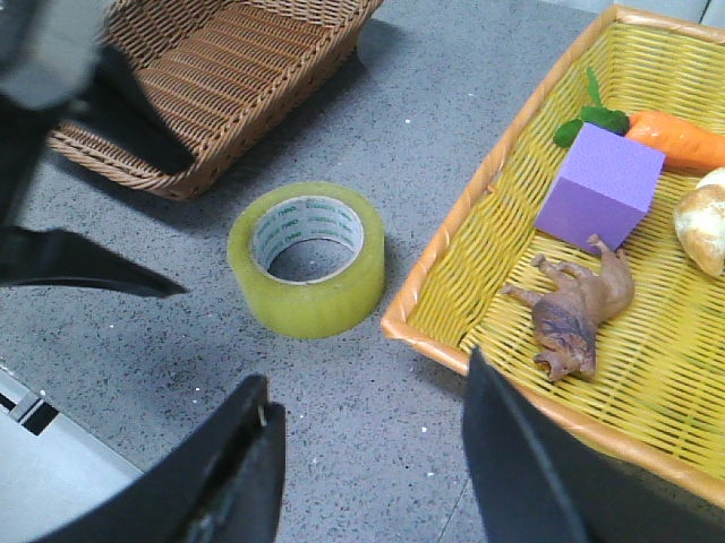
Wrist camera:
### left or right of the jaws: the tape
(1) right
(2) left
(2)

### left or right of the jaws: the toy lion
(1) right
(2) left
(1)

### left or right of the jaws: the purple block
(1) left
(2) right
(2)

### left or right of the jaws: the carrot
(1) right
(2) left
(1)

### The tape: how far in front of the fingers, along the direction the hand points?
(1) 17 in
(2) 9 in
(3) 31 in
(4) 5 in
(2)

